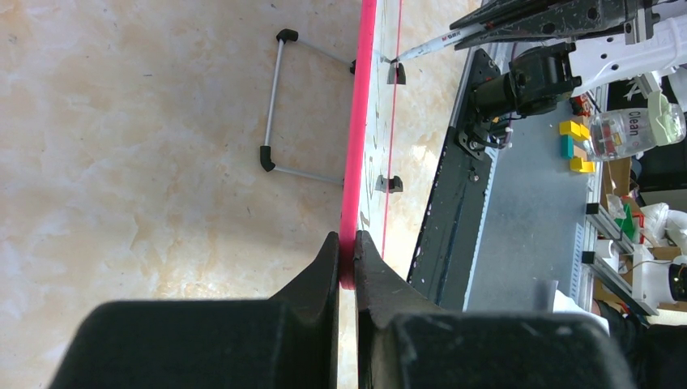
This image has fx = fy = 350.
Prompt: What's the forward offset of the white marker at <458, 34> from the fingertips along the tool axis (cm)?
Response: approx. 20.3 cm

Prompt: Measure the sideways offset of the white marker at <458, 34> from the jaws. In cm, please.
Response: right: 8.9 cm

